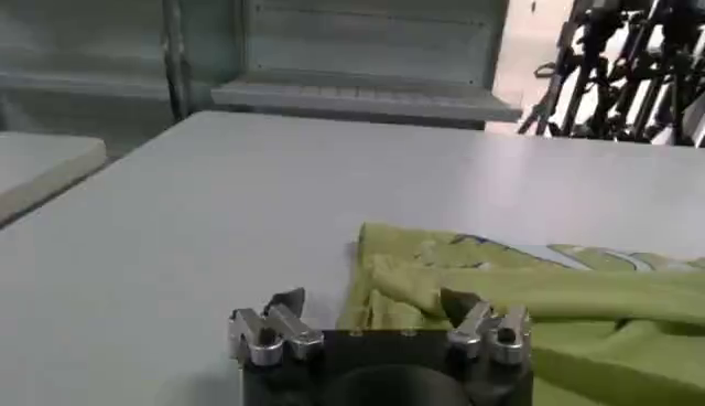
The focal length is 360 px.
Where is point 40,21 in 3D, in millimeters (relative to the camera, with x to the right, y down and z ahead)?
(-1106, -656, 1278)

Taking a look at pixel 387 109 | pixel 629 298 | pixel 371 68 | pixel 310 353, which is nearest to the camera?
pixel 310 353

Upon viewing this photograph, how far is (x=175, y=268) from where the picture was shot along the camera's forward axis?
0.24 m

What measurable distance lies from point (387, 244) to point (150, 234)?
0.18 meters

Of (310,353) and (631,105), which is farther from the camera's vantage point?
(631,105)

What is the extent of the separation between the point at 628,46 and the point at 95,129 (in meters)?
1.84

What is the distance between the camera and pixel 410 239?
271 millimetres

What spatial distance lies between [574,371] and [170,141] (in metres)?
0.48

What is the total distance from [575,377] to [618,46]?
133.5 cm

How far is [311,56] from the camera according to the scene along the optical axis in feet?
4.35

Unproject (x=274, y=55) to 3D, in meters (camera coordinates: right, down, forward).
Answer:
(-0.288, -0.554, 1.324)

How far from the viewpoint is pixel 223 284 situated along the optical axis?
235mm

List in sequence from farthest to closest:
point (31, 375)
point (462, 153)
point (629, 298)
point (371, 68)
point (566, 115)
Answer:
1. point (371, 68)
2. point (566, 115)
3. point (462, 153)
4. point (629, 298)
5. point (31, 375)

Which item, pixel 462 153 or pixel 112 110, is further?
pixel 112 110

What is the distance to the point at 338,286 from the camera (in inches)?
9.54

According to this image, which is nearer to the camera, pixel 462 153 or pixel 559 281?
pixel 559 281

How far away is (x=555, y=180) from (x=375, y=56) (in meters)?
1.04

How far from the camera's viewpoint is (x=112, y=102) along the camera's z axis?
1.39 m

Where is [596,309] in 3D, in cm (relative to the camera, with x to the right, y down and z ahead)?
(15.1, 6.3, 22.4)

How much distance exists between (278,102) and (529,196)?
2.718 ft

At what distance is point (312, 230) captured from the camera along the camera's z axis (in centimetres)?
30.1

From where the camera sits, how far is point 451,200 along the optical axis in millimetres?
367

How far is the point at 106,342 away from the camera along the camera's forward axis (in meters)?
0.19
